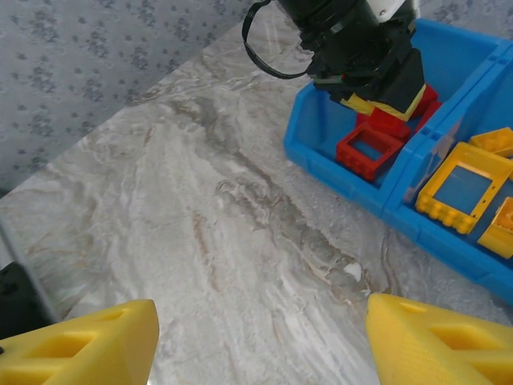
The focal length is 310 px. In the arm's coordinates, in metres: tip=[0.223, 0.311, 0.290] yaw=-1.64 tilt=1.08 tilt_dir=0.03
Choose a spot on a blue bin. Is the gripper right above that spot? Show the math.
Blue bin: at (467, 64)
Going straight down, the gripper lands at: (313, 384)
Error right in the picture ≈ 0.239 m
Error up in the picture ≈ 0.330 m
Picture right, in the arm's axes = (cos(yaw), sin(yaw)) = (cos(-1.64), sin(-1.64)) = (-0.069, -0.998)
Picture up, in the arm's axes = (-sin(yaw), cos(yaw)) = (0.998, -0.069)
Move = error right × picture right + error up × picture up = 0.239 × (-0.069, -0.998) + 0.330 × (0.998, -0.069) = (0.313, -0.261) m
Goal = tip + move = (0.223, 0.311) + (0.313, -0.261) = (0.536, 0.050) m
Distance to move = √(0.313² + (-0.261)²) = 0.408 m
Lined up (within 0.02 m)? 0.408 ≥ 0.02, so no
